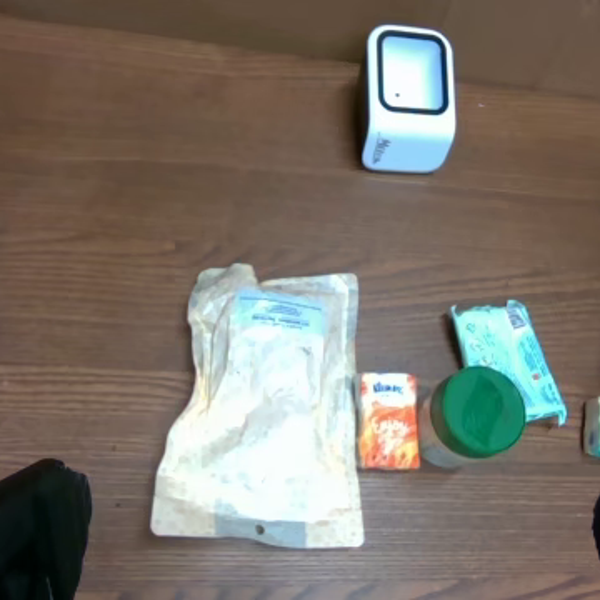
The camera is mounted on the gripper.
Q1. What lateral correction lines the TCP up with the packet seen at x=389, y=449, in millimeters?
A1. right 41 millimeters

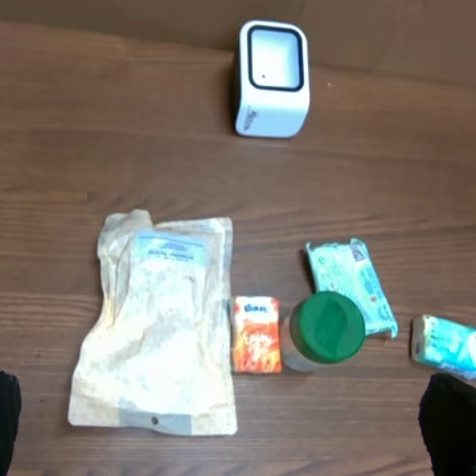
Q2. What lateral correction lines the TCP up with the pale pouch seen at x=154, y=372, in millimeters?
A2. left 58 millimeters

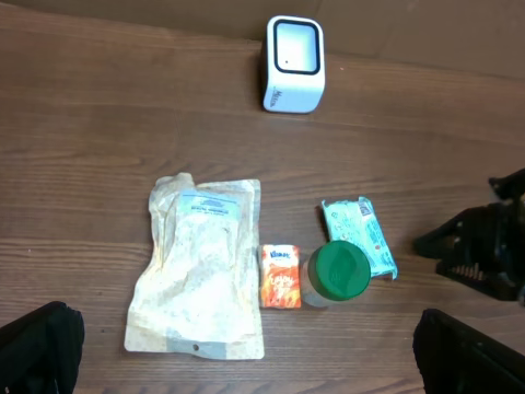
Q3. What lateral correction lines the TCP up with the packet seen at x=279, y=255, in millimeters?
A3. right 42 millimeters

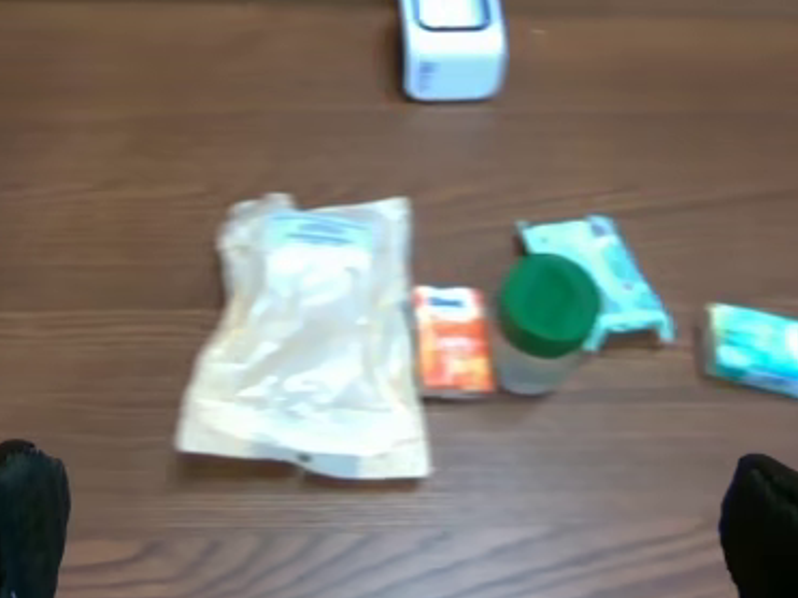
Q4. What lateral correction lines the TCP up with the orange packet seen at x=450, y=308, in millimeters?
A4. right 45 millimeters

